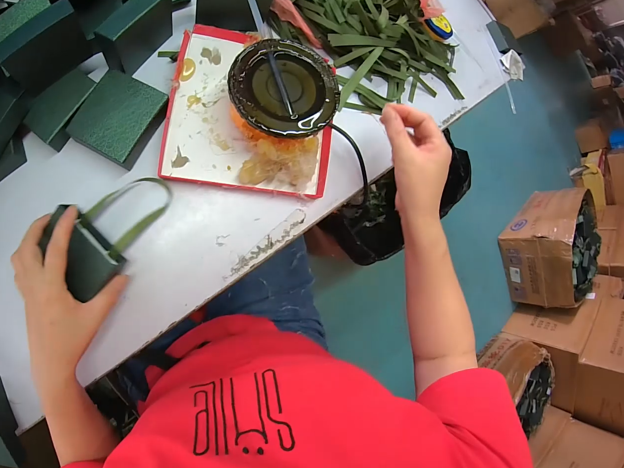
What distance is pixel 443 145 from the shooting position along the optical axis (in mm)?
295

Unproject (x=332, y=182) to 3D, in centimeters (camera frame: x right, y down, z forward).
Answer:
(2.7, -6.7, 39.4)

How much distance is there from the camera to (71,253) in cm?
21.1

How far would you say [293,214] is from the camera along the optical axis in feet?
1.21

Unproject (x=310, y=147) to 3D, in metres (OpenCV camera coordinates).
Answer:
(-0.001, -0.099, 0.342)

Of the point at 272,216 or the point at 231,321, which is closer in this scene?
the point at 272,216

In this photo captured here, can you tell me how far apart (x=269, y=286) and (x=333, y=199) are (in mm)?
181

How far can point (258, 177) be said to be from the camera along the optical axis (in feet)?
1.10

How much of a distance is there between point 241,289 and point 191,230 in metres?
0.18

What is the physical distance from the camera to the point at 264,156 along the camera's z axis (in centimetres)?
30.9

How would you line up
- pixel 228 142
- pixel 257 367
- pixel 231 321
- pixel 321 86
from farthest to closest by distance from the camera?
pixel 231 321
pixel 228 142
pixel 321 86
pixel 257 367

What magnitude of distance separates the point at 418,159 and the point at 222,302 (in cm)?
38.4

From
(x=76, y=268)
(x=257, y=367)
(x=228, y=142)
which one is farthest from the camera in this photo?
(x=228, y=142)

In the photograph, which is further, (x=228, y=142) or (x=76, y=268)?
(x=228, y=142)

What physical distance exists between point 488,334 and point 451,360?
5.098 feet

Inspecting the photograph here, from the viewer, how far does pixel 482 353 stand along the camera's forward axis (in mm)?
1433

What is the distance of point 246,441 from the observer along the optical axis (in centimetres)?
19.0

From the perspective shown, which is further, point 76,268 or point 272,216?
point 272,216

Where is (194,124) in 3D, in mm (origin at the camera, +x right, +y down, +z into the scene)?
(-133, -129, 319)

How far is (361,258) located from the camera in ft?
2.48

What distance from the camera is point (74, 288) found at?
213mm

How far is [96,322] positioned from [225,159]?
0.23 meters

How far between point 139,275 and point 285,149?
21.4 centimetres
